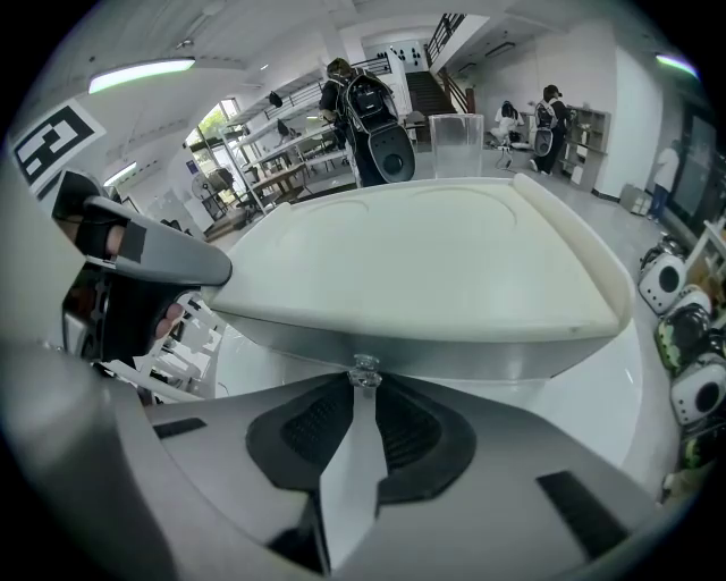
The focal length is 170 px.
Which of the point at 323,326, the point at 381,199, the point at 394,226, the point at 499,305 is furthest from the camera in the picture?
the point at 381,199

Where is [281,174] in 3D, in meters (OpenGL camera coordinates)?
(-1.061, 1.466, -1.821)

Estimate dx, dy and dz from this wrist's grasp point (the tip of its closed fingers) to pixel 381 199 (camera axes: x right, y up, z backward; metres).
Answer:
(0.021, 0.128, -0.026)

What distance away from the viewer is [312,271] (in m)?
0.103

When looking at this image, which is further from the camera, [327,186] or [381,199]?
[327,186]

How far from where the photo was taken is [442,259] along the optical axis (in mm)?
86

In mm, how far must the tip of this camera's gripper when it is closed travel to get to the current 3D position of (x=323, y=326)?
42

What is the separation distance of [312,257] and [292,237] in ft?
0.120

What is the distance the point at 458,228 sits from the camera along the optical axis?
9.7cm

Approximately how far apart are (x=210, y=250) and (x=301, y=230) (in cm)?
7.0

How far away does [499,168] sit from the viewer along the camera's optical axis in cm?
208.8

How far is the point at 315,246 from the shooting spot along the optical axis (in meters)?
0.115

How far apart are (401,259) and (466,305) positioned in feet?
0.142

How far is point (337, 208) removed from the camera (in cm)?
14.0

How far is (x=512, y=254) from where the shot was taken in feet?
0.248

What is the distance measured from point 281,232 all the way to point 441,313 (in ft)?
0.464

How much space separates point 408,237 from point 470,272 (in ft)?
0.139

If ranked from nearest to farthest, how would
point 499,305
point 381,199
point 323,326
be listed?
1. point 499,305
2. point 323,326
3. point 381,199

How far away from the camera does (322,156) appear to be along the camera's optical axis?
2.389m

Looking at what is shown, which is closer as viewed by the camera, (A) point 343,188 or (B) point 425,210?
(B) point 425,210

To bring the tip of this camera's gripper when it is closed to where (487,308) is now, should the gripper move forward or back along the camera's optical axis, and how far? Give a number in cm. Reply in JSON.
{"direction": "back", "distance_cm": 4.2}

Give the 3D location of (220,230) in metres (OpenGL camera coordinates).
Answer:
(-3.476, 1.391, -3.282)

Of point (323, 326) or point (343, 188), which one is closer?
point (323, 326)

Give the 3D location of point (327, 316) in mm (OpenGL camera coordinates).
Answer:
(-19, -14, -85)

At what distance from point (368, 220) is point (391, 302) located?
6.9 cm

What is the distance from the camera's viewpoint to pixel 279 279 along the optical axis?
0.106 metres

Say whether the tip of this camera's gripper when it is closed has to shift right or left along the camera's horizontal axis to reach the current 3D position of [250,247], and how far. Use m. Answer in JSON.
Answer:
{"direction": "left", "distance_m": 0.096}
